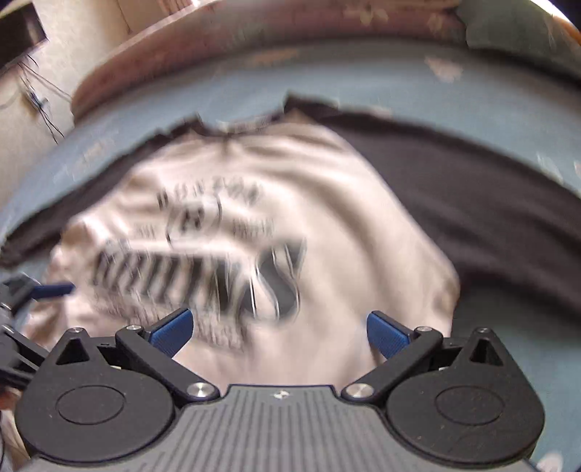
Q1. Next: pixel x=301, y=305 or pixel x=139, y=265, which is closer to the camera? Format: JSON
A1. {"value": "pixel x=301, y=305"}

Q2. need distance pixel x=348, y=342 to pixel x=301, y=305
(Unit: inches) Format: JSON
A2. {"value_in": 1.5}

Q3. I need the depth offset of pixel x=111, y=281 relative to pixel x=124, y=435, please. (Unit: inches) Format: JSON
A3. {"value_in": 7.4}

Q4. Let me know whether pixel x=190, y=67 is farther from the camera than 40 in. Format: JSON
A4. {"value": false}

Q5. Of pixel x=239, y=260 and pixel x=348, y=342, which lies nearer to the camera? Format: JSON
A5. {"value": "pixel x=348, y=342"}

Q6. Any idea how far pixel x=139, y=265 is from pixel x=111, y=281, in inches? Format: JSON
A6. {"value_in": 1.4}

